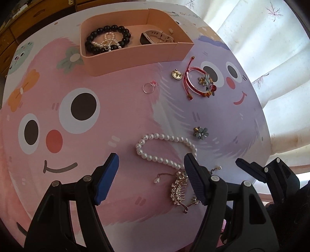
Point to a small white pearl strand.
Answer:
(106, 41)

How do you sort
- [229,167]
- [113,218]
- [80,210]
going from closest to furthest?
[80,210], [113,218], [229,167]

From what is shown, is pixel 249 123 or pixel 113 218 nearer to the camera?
pixel 113 218

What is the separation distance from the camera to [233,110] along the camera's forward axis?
21.3 cm

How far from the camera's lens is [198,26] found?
0.897 ft

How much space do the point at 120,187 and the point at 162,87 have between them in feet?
0.526

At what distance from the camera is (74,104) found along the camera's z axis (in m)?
0.147

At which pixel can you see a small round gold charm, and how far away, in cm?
(177, 74), 19.1 cm

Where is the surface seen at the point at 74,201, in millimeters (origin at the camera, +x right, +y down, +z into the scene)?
(-112, 116, 116)

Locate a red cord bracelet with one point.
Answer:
(195, 81)

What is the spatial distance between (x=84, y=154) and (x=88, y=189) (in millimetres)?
88

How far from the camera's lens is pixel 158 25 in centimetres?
20.8

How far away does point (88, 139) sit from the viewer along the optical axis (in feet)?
0.466

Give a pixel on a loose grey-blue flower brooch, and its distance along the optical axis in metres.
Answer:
[201,132], 0.175 metres

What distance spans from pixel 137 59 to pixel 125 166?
15.6cm

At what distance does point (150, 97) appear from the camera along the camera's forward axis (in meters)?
0.175

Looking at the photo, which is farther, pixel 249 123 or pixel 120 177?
pixel 249 123

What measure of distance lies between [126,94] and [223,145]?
19.1 cm

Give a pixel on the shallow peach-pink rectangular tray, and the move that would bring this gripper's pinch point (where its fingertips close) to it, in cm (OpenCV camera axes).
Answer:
(136, 58), offset (-2.4, -13.0, 3.1)

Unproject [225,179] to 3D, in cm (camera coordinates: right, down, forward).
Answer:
(14.1, 11.2, 17.5)

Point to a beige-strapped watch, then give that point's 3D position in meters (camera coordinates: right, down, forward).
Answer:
(155,37), at (0.007, -0.178, 0.206)

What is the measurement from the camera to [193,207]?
15.1 centimetres

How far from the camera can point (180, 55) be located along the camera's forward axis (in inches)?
7.42
